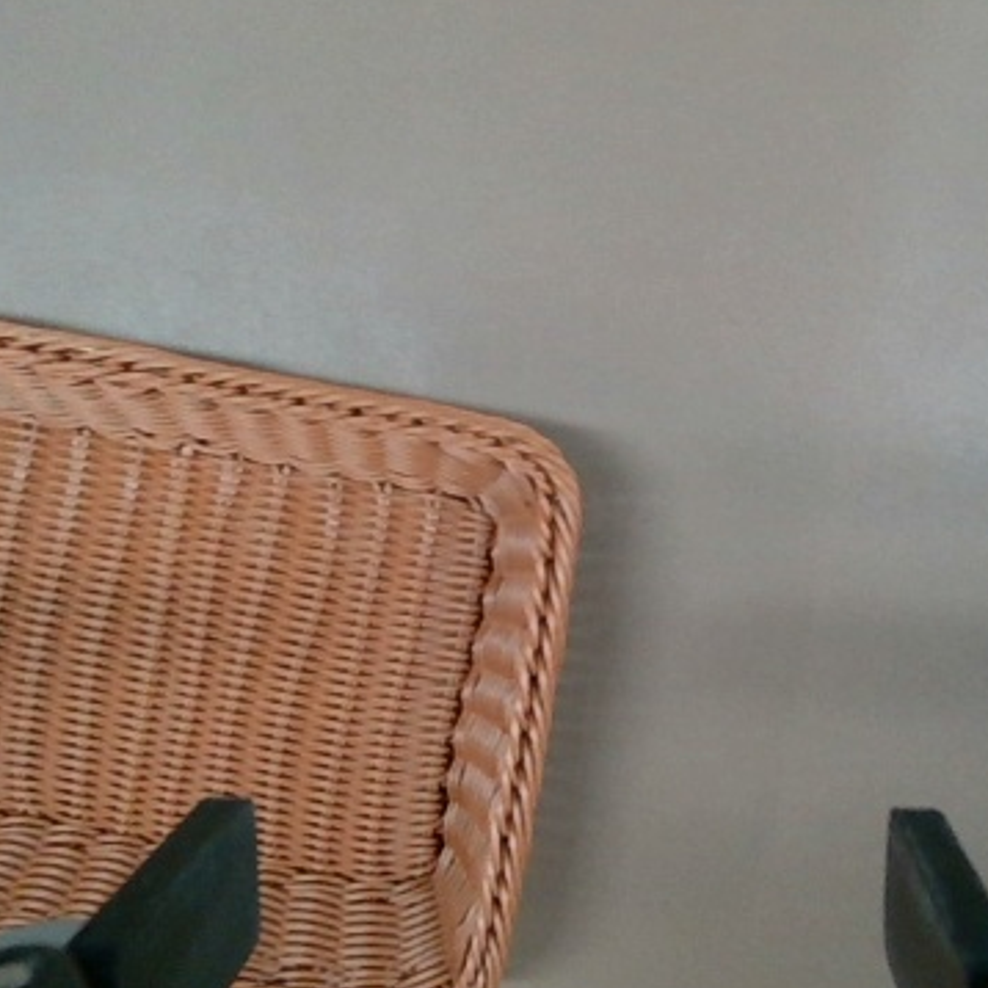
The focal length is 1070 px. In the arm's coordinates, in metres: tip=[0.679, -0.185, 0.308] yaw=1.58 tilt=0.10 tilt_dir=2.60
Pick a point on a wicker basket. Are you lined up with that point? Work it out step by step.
Wicker basket: pixel (164, 616)
Spot straight below the gripper: (584, 599)
Error right in the image ≈ -0.181 m
Error up in the image ≈ -0.002 m
Image right, in the arm's axes = (cos(yaw), sin(yaw)) = (cos(1.58), sin(1.58)) = (-0.009, 1.000)
Image up, in the arm's axes = (-sin(yaw), cos(yaw)) = (-1.000, -0.009)
Move = error right × image right + error up × image up = -0.181 × (-0.009, 1.000) + (-0.002) × (-1.000, -0.009) = (0.004, -0.181) m
Target = tip + move = (0.679, -0.185) + (0.004, -0.181) = (0.683, -0.366) m
Length of the move = √(0.004² + (-0.181)²) = 0.181 m
Lined up (within 0.02 m)? 0.181 ≥ 0.02, so no
